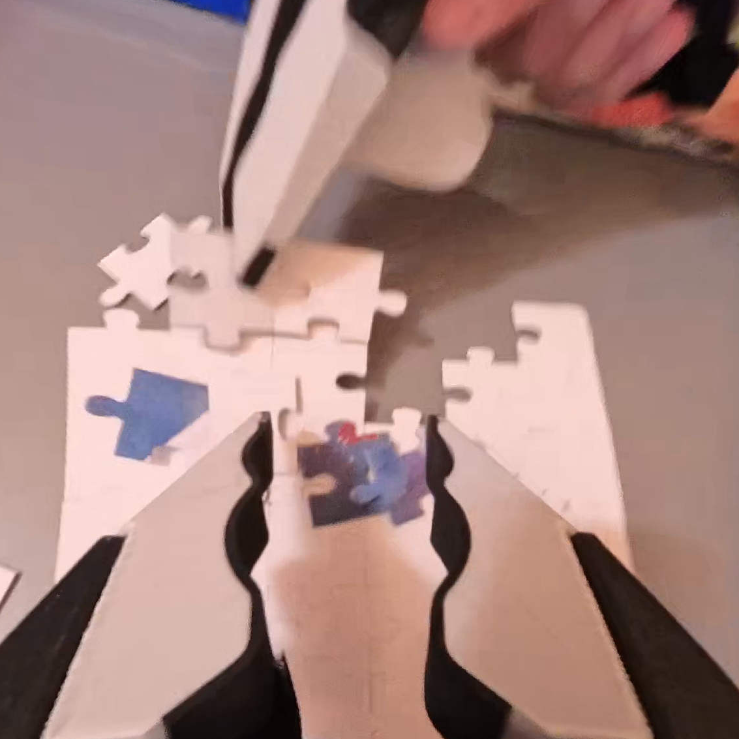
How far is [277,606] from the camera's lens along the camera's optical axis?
153mm

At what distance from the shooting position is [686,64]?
187mm

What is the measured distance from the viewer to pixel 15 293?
18.9 centimetres

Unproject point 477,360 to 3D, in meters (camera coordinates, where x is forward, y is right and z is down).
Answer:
(0.205, 0.041, -0.001)

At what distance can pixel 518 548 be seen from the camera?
0.09 meters

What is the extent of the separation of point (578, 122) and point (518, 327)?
117 millimetres

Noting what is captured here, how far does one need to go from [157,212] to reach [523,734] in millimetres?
212

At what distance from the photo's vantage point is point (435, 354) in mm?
204

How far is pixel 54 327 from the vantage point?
186mm

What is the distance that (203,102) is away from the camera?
24.3 centimetres

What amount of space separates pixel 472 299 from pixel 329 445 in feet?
0.28

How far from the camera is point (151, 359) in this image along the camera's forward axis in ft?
0.61

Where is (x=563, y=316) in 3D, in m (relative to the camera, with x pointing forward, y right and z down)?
(0.221, 0.078, -0.018)

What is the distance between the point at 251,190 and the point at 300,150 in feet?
0.06

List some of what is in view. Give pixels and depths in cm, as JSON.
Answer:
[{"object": "white puzzle", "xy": [341, 591], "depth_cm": 15.8}]
